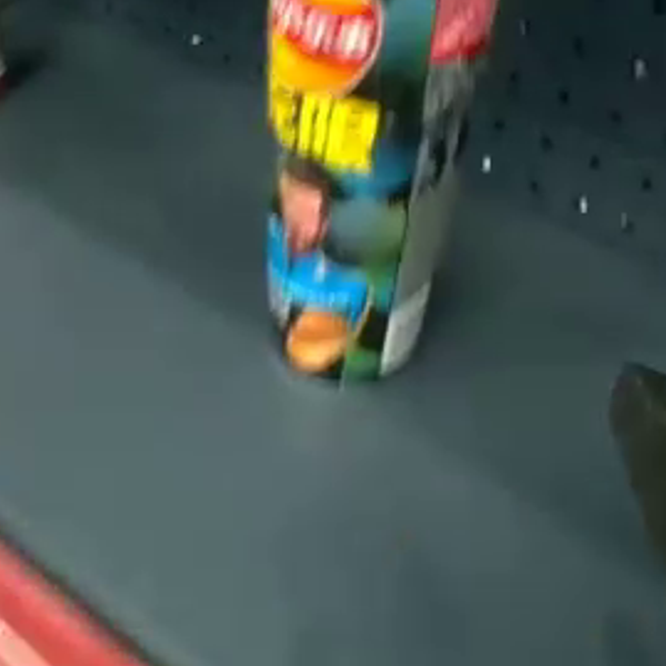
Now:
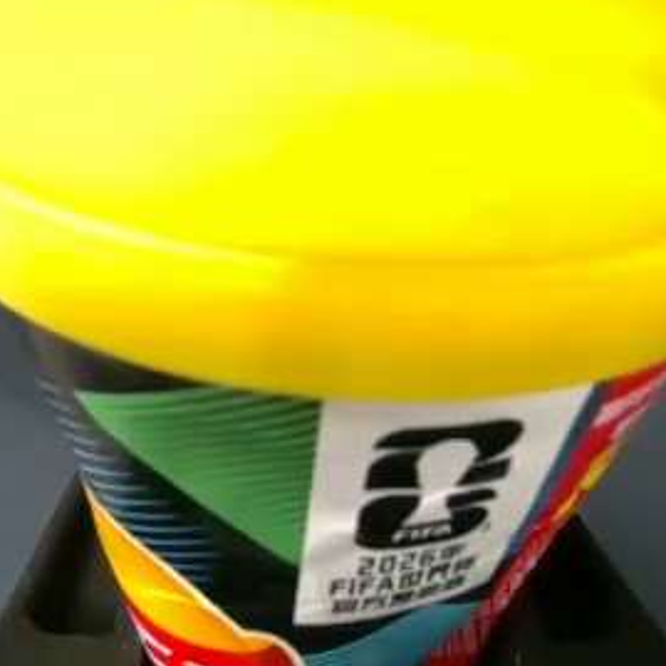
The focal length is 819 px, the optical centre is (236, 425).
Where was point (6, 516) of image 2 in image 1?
[106, 344]
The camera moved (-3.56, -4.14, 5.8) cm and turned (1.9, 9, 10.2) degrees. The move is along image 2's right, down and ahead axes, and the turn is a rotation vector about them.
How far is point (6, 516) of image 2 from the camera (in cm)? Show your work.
In image 1: (106, 344)
Lens distortion: small
Without the rotation = (106, 344) rotated by (-1.9, -9, -10.2) degrees = (-40, 405)
Shift in y = 405 - 516 = -111 px
Pixels from centre = 405 - 425 = -20 px
Depth = (focal length * move down - pixels from centre * move ahead) / shift = (819 * (-4.14) - (-20) * 5.8) / (-111) = (-3390.66 - (-116)) / (-111) = -3274.66 / (-111) = 29.5 cm
